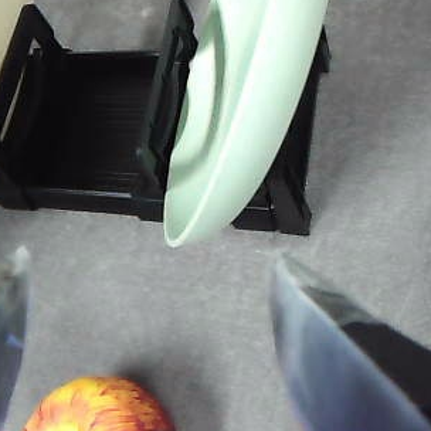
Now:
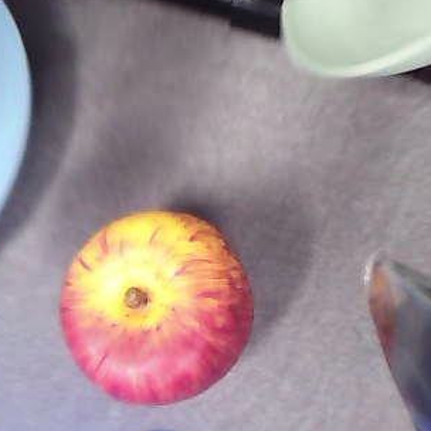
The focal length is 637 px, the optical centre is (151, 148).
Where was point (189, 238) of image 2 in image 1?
[100, 394]
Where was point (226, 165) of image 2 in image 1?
[152, 331]
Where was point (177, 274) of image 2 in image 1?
[93, 425]
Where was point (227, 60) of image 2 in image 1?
[142, 246]
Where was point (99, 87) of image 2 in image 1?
[50, 288]
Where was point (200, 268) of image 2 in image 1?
[109, 416]
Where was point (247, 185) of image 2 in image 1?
[170, 344]
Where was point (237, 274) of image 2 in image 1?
[145, 417]
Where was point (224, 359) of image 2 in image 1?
out of view
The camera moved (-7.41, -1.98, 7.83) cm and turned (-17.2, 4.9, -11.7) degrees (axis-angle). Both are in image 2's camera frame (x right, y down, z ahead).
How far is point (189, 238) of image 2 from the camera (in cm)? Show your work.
Match in image 1: (100, 394)
Lens distortion: small
Without the rotation = (100, 394) rotated by (17.2, -4.9, 11.7) degrees = (22, 175)
Shift in x = 22 - 189 = -167 px
Pixels from centre = 22 - 151 = -129 px
Depth = (focal length * move right - pixels from centre * move ahead) / shift = (637 * (-7.41) - (-129) * 7.83) / (-167) = (-4720.17 - (-1010.07)) / (-167) = -3710.1 / (-167) = 22.2 cm
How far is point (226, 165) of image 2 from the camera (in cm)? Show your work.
Match in image 1: (152, 331)
Lens distortion: small
Without the rotation = (152, 331) rotated by (17.2, -4.9, 11.7) degrees = (82, 128)
Shift in x = 82 - 226 = -144 px
Pixels from centre = 82 - 151 = -69 px
Depth = (focal length * move right - pixels from centre * move ahead) / shift = (637 * (-7.41) - (-69) * 7.83) / (-144) = (-4720.17 - (-540.27)) / (-144) = -4179.9 / (-144) = 29.0 cm
